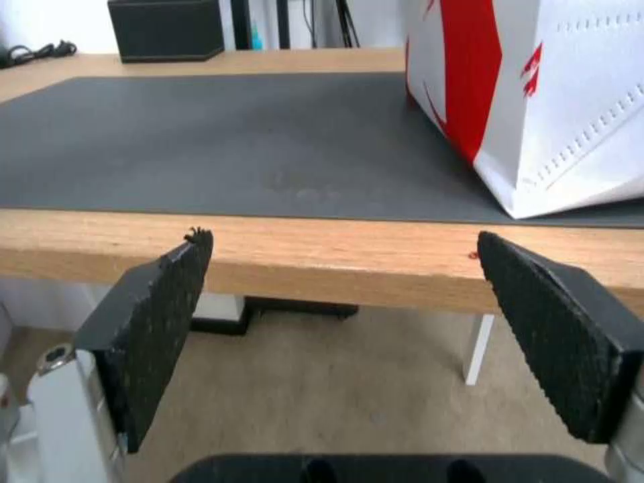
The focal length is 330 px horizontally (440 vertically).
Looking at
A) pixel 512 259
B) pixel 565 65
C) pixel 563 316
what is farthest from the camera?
pixel 565 65

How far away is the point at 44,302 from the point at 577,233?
5.331 ft

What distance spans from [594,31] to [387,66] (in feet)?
1.441

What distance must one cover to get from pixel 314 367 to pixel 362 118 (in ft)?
2.740

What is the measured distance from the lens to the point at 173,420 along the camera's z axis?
100.1 cm

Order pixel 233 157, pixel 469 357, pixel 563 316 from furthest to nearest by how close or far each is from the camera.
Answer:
pixel 469 357 > pixel 233 157 > pixel 563 316

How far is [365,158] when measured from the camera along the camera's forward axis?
0.337m

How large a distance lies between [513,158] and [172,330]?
0.245 metres

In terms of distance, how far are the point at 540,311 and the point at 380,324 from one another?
46.80 inches

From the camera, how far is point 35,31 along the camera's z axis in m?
0.873

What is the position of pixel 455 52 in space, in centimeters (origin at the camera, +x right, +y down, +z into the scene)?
(11.0, -11.6, 27.2)

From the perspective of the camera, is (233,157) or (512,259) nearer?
(512,259)

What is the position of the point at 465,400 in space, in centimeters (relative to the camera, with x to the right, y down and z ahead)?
(45.0, 38.2, 103.0)

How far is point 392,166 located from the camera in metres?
0.323

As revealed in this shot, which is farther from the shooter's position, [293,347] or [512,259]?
[293,347]

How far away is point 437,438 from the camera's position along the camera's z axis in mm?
948

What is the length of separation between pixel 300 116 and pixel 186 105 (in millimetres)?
182

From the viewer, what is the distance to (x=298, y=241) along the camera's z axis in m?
0.247

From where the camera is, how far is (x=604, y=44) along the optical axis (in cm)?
21.2

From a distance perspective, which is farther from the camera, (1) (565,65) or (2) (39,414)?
(1) (565,65)

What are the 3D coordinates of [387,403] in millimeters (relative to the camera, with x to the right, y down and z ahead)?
(202, 387, 1025)

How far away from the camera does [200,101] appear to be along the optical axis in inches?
19.70

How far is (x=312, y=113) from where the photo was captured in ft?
1.447
